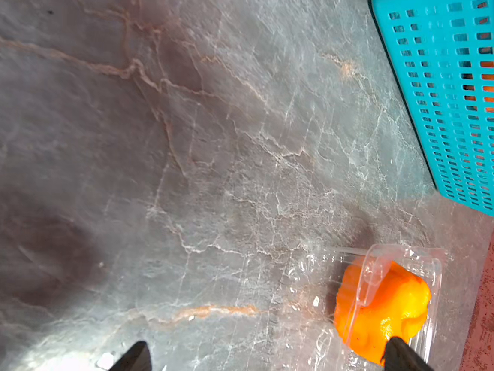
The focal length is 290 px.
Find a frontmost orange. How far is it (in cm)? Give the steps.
Position in the image: (396, 314)
Endpoints: (353, 349), (402, 267)
Size in pixels = sqrt((402 - 353)^2 + (349 - 267)^2) = 96 px
True size: about 7.0 cm
Depth = focal length * true size / size in pixels = 290 * 7.0 / 96 = 21.1 cm
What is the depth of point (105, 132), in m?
0.11
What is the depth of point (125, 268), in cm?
11.8
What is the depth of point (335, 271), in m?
0.23
